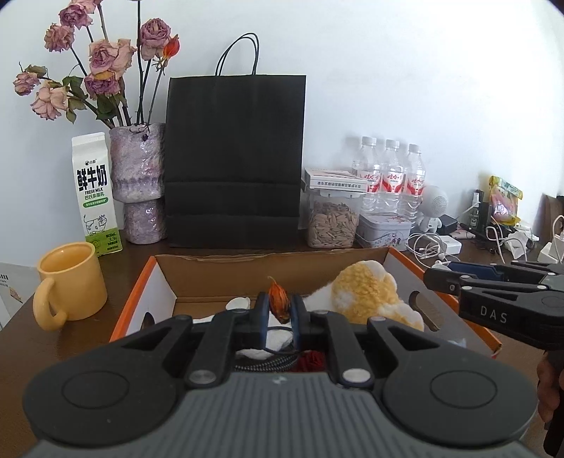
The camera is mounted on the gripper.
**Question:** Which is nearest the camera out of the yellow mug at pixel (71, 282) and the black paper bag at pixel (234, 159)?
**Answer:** the yellow mug

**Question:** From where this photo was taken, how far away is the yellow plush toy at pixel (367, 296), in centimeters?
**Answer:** roughly 20.6 cm

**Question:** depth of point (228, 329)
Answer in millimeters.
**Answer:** roughly 84 mm

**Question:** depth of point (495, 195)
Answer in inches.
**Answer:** roughly 23.8 in

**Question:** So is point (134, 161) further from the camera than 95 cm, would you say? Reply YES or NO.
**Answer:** NO

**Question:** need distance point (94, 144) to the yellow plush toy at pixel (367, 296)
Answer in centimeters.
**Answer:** roughly 49.6 cm

